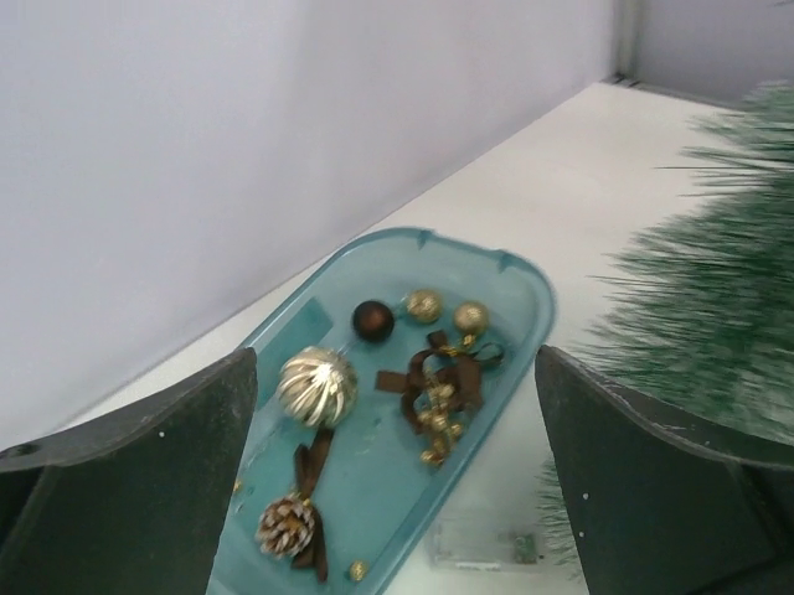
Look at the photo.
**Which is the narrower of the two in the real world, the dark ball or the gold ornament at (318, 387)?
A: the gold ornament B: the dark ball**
B

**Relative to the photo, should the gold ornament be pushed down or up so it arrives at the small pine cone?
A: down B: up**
A

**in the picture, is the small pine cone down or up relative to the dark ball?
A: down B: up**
A

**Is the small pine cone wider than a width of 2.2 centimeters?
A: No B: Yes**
B

